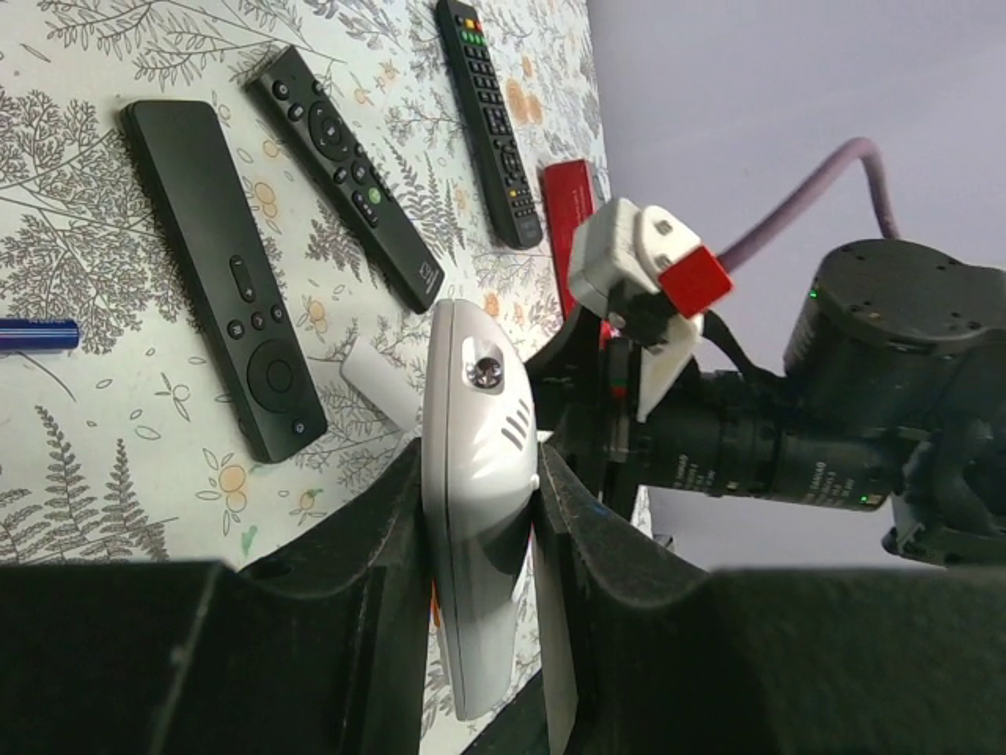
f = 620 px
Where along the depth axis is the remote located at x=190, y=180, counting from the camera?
24 centimetres
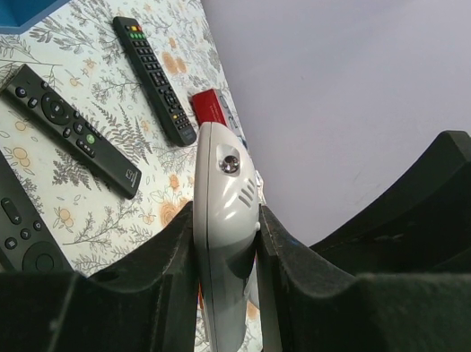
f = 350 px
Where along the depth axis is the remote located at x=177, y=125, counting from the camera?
46 centimetres
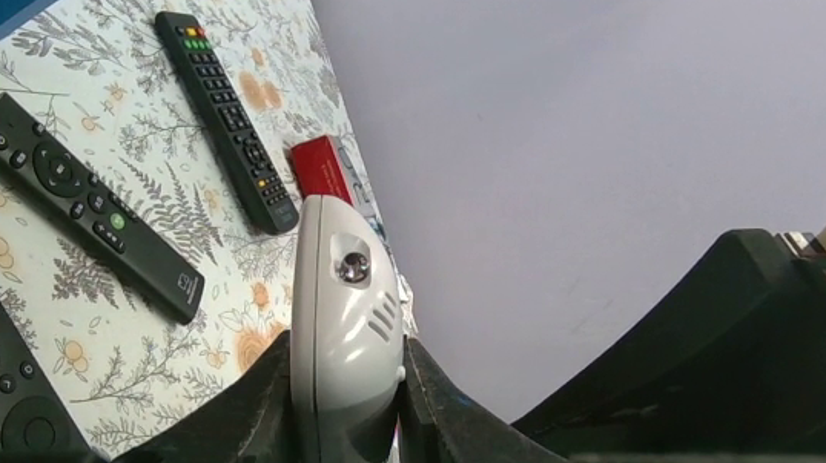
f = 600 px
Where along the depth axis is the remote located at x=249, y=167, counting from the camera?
46 centimetres
